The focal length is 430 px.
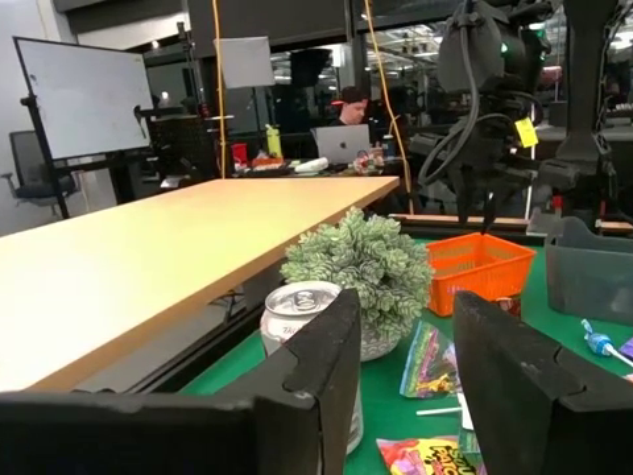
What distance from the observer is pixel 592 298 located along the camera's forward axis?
44.1 cm

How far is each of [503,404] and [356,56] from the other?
10.697 feet

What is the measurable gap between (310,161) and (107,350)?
1.97m

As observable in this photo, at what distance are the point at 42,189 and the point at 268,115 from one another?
2.10 meters

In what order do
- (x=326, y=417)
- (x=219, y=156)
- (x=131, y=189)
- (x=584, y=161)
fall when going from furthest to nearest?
(x=131, y=189) > (x=219, y=156) > (x=584, y=161) > (x=326, y=417)

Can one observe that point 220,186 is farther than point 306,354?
Yes

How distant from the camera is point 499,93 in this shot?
398 mm

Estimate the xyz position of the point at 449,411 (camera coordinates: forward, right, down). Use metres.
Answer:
(0.342, 0.110, 0.144)

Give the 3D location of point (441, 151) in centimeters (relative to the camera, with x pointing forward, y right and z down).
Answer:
(46.3, 13.9, -9.6)

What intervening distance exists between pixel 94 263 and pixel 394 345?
614 millimetres

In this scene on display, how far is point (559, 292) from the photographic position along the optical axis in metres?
0.46

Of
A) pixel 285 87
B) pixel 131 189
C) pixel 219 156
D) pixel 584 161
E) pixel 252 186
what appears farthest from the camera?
pixel 131 189

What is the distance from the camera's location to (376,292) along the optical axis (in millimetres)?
366

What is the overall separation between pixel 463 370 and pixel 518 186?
0.40 metres

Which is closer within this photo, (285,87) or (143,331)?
(143,331)

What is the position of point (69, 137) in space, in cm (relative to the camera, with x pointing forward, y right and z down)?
(321.6, -175.9, -71.3)

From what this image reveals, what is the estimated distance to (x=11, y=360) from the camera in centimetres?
49.0

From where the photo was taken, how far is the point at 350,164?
245.7 cm

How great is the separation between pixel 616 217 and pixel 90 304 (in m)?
0.83

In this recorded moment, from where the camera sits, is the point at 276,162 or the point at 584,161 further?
the point at 276,162

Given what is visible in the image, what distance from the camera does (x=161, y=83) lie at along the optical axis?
12.534 ft

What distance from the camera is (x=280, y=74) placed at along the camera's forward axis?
11.026 ft

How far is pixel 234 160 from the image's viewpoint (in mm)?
2599
